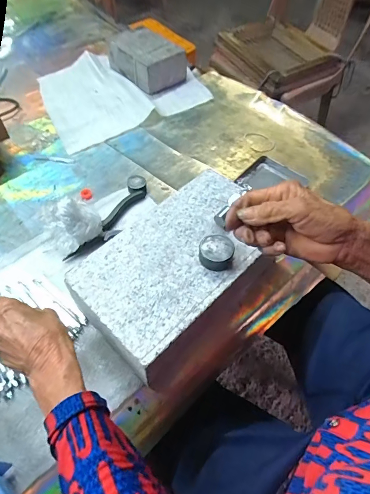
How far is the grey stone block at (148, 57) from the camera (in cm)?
75.2
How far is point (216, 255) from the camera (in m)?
0.362
